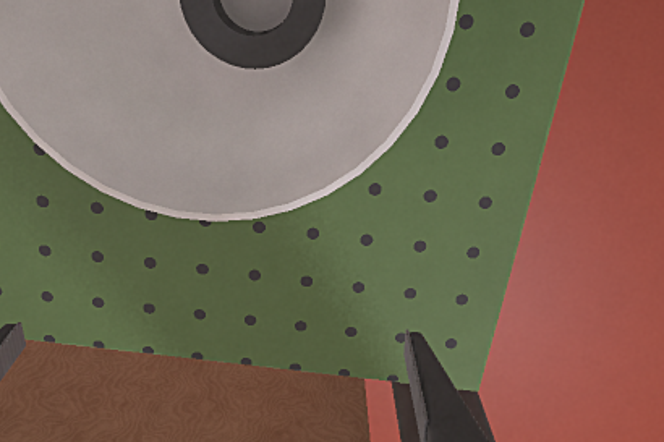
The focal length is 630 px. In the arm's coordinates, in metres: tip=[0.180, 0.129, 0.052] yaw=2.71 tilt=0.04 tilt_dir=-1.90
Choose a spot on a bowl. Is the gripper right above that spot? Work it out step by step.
Bowl: pixel (120, 39)
Where the gripper would land: (263, 171)
Offset right in the image: about -0.063 m
Offset up in the image: about 0.051 m
Image right, in the arm's axes = (cos(yaw), sin(yaw)) = (cos(2.71), sin(2.71)) = (-0.908, 0.418)
Image up, in the arm's axes = (-sin(yaw), cos(yaw)) = (-0.418, -0.908)
Move = offset right * image right + offset up * image up = -0.063 * (-0.908, 0.418) + 0.051 * (-0.418, -0.908) = (0.036, -0.073) m
Target = tip + move = (0.180, 0.129) + (0.036, -0.073) = (0.216, 0.056) m
Length of the move = sqrt(0.036^2 + (-0.073)^2) = 0.081 m
Lined up (within 0.02 m)? 0.081 >= 0.02, so no
